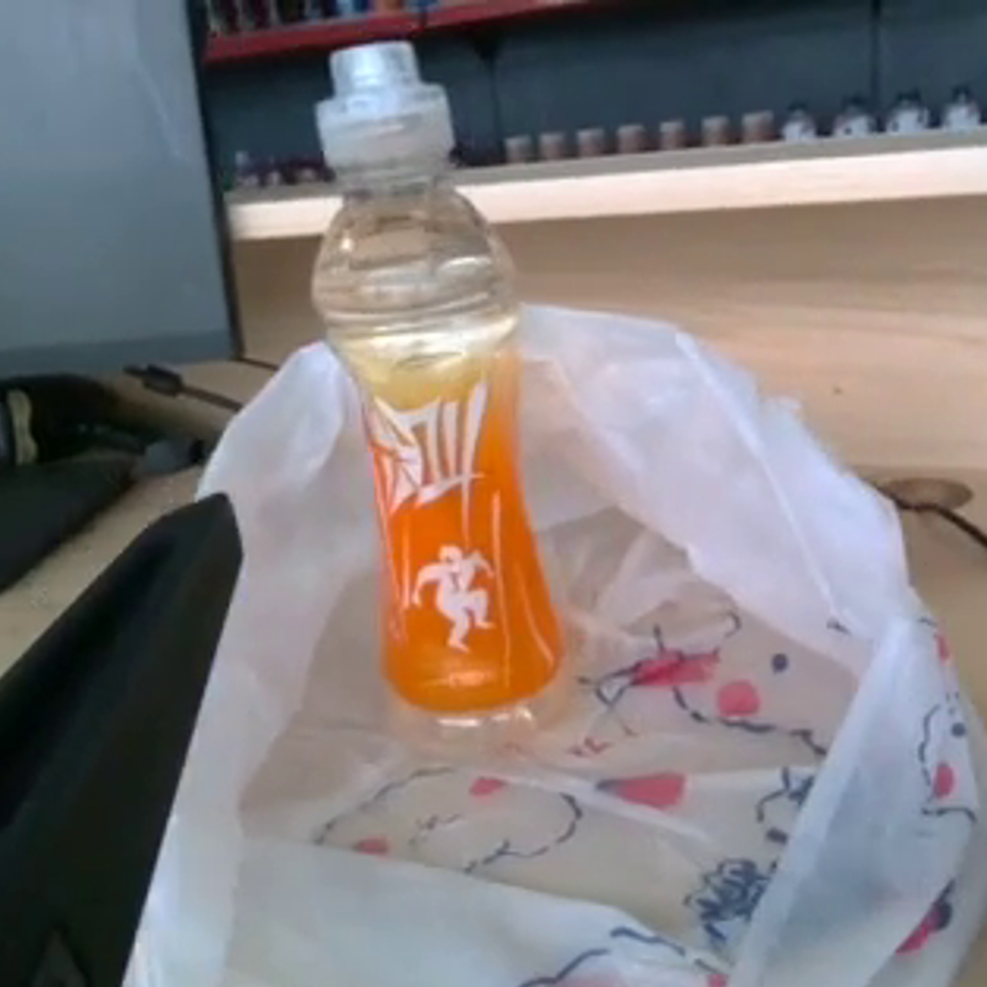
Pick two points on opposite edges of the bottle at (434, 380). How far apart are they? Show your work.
True size ≈ 5.4 cm
Edges: (363, 393), (521, 365)
Apparent size = √((521 - 363)² + (393 - 365)²) = 160 px
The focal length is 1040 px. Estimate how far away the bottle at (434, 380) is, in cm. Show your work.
Depth = focal length × true size / apparent size = 1040 × 5.4 / 160 = 35.1 cm
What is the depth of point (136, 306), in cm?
57.1
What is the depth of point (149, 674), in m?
0.095
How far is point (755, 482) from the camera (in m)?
0.398
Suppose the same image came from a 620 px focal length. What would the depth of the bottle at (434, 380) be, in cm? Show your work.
Depth = focal length × true size / apparent size = 620 × 5.4 / 160 = 20.9 cm
